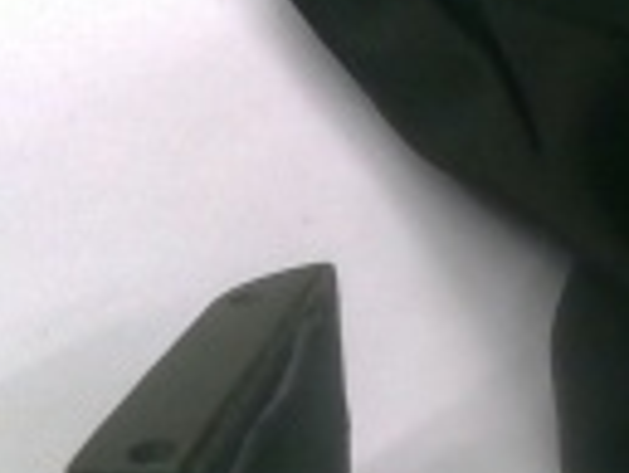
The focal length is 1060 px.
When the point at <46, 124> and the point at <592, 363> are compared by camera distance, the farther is the point at <46, 124>.
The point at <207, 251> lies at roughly 14.5 cm from the camera.
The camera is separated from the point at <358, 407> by 13.2 cm.
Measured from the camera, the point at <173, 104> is 15.9 cm away.
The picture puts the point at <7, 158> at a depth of 15.5 cm.
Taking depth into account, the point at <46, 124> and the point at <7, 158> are 0.7 cm apart.
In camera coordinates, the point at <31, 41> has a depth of 16.6 cm.
